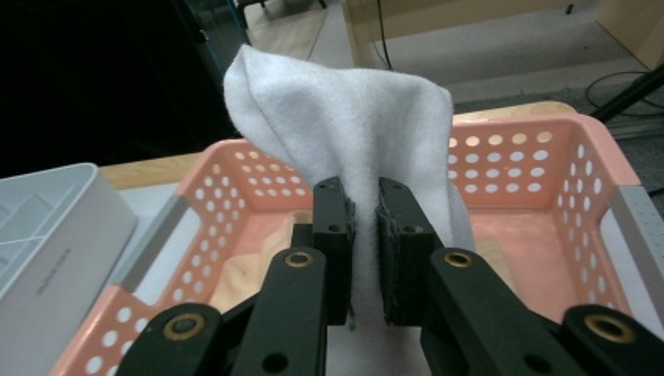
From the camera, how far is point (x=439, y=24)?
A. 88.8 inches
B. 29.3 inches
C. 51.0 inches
C
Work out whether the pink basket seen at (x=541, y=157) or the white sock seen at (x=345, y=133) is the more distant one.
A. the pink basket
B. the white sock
A
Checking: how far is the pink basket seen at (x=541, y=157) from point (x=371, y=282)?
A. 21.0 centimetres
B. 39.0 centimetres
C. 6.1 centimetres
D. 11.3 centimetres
A
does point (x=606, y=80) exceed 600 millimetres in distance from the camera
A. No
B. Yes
B
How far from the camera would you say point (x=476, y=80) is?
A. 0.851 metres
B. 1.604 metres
B
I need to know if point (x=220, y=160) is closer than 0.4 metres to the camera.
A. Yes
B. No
A
